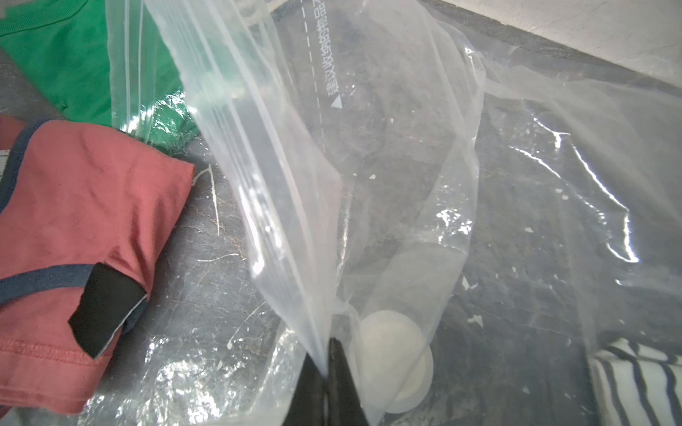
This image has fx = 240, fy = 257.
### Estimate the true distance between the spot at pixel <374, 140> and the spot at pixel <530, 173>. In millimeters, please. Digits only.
150

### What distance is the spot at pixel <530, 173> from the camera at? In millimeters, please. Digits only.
235

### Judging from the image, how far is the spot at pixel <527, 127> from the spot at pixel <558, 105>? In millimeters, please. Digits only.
54

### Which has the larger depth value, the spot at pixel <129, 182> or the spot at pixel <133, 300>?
spot at pixel <129, 182>

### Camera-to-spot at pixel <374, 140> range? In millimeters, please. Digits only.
238

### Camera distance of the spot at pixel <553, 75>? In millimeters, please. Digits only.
293

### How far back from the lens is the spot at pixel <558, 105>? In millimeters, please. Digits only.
274

